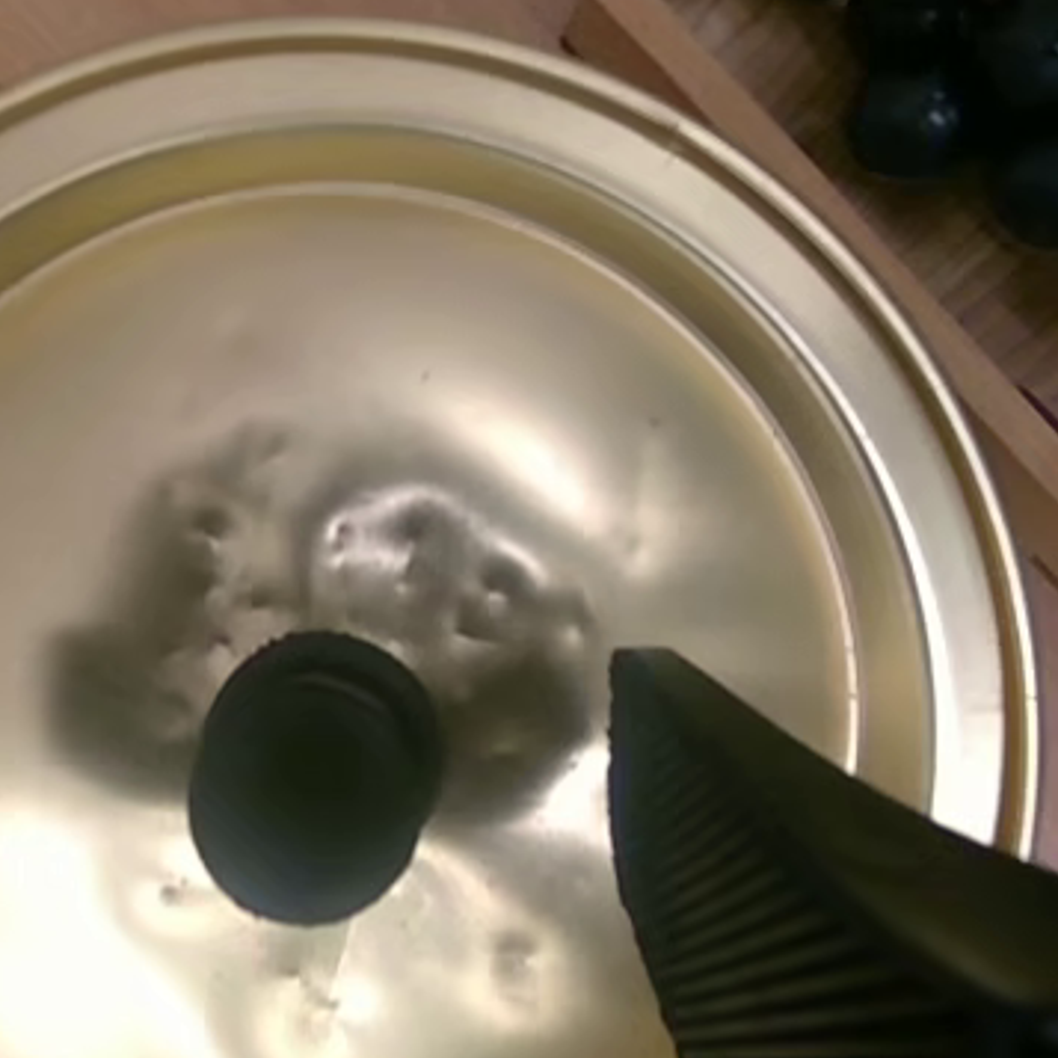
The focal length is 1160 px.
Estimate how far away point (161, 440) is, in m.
0.139
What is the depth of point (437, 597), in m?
0.136
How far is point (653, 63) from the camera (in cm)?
19.2
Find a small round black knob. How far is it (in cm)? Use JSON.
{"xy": [312, 772], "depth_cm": 11.2}
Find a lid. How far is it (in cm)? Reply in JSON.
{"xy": [339, 377], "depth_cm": 14.0}
